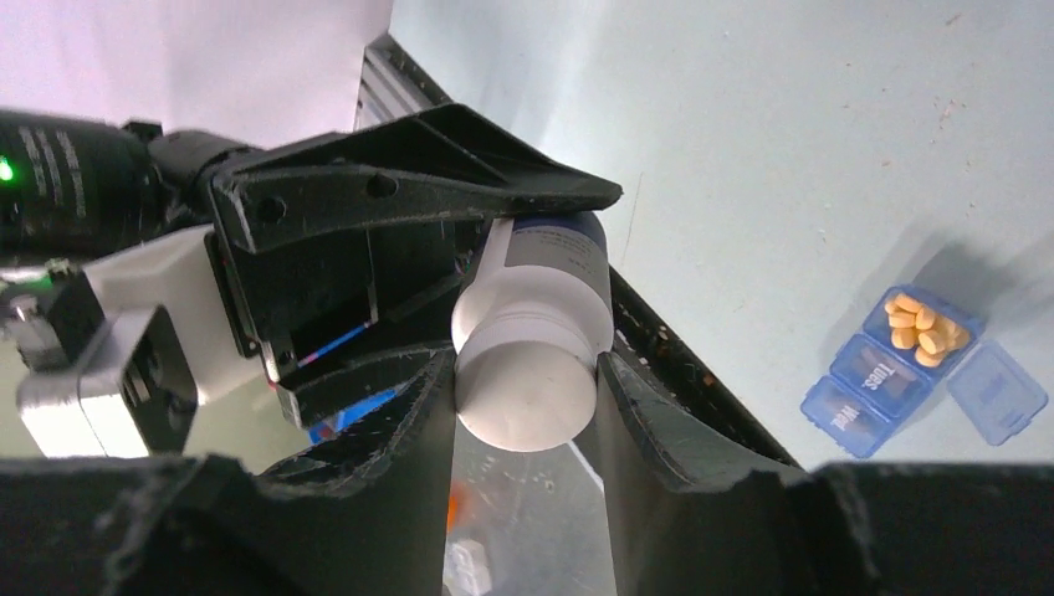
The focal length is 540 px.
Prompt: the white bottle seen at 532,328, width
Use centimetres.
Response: 4.7

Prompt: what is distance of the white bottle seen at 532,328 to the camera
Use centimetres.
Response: 13.6

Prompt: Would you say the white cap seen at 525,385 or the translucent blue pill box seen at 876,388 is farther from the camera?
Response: translucent blue pill box

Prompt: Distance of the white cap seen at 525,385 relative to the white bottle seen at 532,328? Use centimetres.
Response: 1.5

